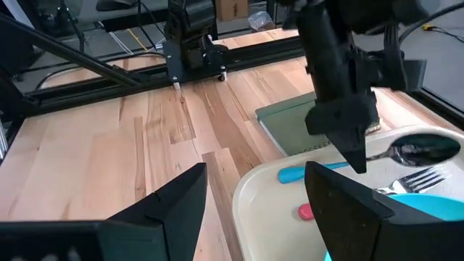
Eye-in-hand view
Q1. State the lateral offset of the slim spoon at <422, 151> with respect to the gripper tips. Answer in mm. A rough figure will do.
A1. 243 millimetres right

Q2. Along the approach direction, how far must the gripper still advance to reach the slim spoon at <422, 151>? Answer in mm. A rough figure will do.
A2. 193 millimetres

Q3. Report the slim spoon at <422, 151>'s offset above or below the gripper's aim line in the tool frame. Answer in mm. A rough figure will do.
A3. 85 millimetres down

